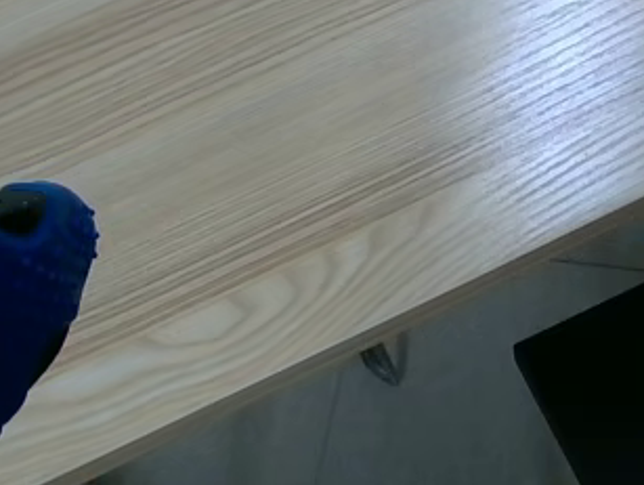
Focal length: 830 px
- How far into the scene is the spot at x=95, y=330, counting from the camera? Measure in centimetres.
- 31.6 cm
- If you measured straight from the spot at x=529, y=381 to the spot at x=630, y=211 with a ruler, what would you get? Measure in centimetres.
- 24.1 cm
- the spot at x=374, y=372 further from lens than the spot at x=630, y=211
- yes
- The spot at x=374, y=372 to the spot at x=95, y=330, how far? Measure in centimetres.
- 74.8 cm
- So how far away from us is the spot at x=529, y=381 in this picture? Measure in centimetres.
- 51.0 cm
